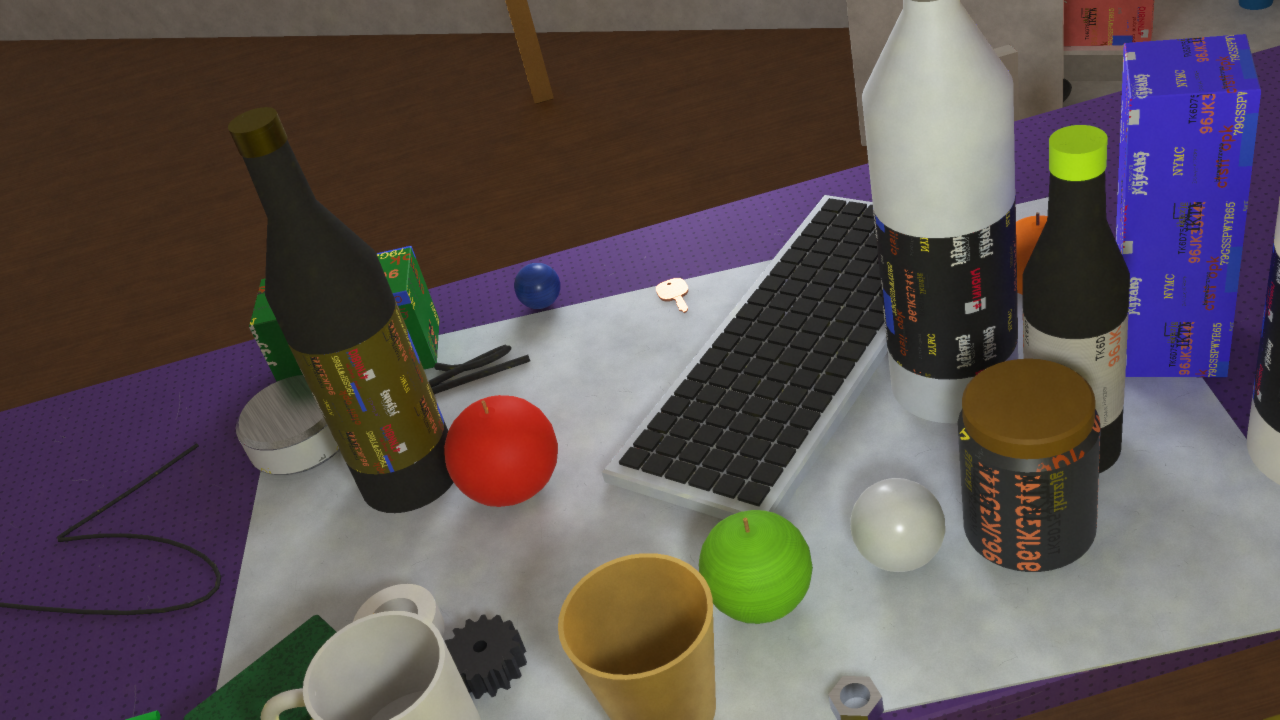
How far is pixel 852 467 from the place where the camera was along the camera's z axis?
849mm

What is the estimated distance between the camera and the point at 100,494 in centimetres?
99.5

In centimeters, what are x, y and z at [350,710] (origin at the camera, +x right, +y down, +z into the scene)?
(-17.2, 20.8, 74.4)

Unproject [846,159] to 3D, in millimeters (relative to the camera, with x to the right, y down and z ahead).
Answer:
(432, -419, 2629)

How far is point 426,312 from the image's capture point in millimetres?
1036

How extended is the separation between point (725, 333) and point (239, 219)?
2.267 m

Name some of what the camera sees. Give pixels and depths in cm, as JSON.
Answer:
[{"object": "can", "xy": [285, 429], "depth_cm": 95.0}]

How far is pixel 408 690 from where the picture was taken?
77.0 cm

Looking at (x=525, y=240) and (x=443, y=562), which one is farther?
(x=525, y=240)

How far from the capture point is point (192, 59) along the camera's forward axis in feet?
12.506

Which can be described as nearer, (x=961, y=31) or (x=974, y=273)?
(x=961, y=31)

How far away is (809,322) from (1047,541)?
0.281m

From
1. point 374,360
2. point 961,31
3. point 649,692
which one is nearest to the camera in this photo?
point 649,692

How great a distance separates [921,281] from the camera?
0.792 m

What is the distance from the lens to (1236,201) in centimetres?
75.7

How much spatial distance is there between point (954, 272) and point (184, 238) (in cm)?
252.1

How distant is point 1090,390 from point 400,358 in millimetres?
436

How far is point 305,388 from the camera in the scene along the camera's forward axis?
98.5cm
